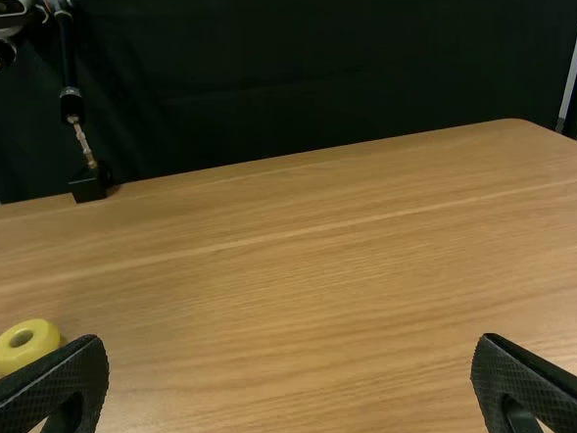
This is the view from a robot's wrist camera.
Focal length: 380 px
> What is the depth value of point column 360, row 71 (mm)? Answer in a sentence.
In this image, the depth of point column 360, row 71 is roughly 701 mm.
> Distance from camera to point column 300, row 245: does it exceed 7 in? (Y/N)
Y
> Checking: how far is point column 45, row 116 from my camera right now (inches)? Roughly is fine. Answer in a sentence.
The z-distance from the camera to point column 45, row 116 is 25 in.
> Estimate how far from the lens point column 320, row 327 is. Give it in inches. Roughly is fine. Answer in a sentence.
The distance between the lens and point column 320, row 327 is 12 in.
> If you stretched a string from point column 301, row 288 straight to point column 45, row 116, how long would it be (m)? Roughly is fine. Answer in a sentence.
The distance of point column 301, row 288 from point column 45, row 116 is about 0.58 m.
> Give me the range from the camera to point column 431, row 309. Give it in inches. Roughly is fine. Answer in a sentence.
Looking through the camera, point column 431, row 309 is about 12 in away.
